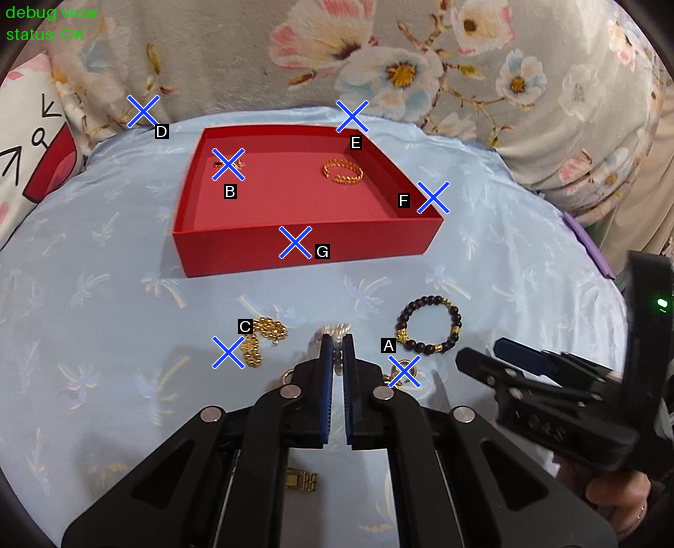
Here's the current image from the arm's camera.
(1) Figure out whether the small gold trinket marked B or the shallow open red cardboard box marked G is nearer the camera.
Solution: In this photo, of the shallow open red cardboard box marked G and the small gold trinket marked B, the one closer to the camera is the shallow open red cardboard box.
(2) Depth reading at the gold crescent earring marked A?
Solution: The distance between the lens and the gold crescent earring marked A is 17.7 cm.
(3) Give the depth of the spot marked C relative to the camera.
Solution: The spot marked C has a depth from the camera of 16.0 cm.
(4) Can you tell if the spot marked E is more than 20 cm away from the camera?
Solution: Yes.
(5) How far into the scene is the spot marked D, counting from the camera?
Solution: The estimated depth of the spot marked D from the camera is 32.5 cm.
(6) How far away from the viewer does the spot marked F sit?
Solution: The spot marked F is at a depth of 36.0 cm.
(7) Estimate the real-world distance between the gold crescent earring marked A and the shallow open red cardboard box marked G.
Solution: The 3D distance between the gold crescent earring marked A and the shallow open red cardboard box marked G comes to 12.9 cm.
